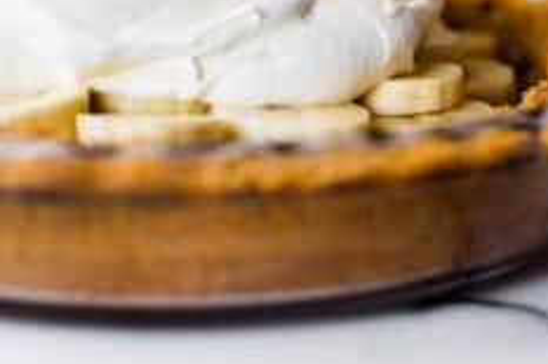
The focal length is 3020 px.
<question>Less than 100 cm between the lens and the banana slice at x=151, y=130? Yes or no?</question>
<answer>Yes.</answer>
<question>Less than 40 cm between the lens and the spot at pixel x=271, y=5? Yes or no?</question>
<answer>No.</answer>
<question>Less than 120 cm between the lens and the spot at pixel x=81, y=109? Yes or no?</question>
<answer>Yes.</answer>
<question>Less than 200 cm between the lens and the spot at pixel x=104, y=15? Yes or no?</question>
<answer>Yes.</answer>
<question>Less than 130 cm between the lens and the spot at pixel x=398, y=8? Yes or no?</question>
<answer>Yes.</answer>
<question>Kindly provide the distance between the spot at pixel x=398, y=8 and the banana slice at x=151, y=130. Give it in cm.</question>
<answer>7.1</answer>
